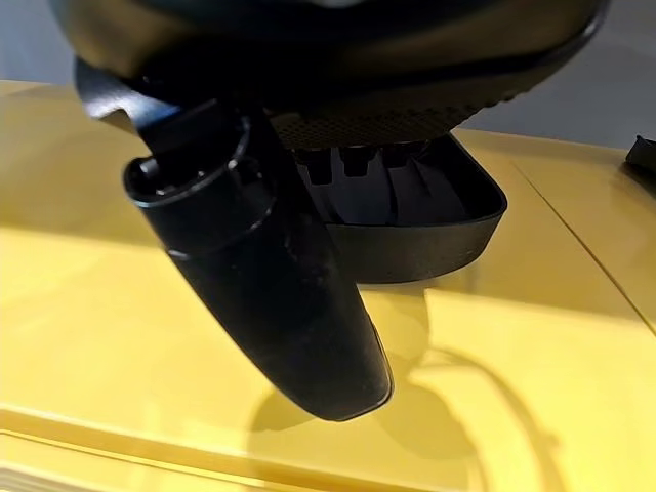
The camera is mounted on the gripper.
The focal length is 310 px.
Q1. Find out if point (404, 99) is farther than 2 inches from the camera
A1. Yes.

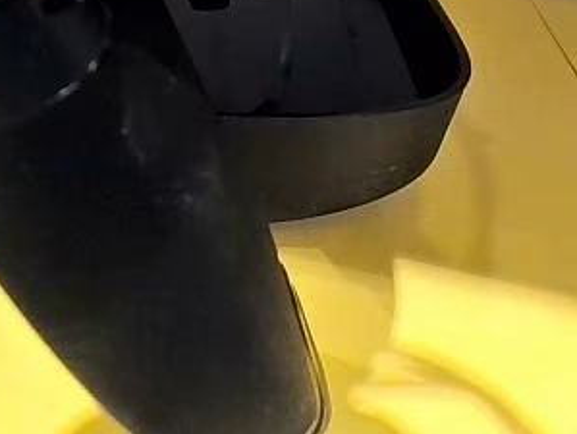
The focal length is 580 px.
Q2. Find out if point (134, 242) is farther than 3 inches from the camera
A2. No.

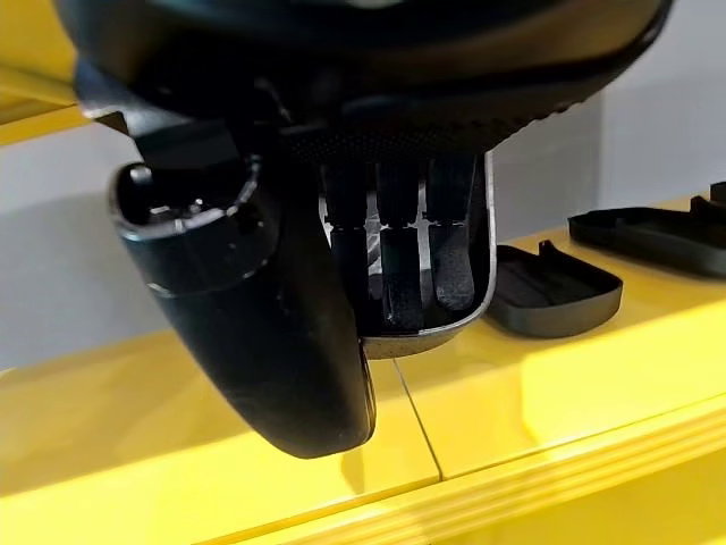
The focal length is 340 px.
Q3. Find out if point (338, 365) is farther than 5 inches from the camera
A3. No.

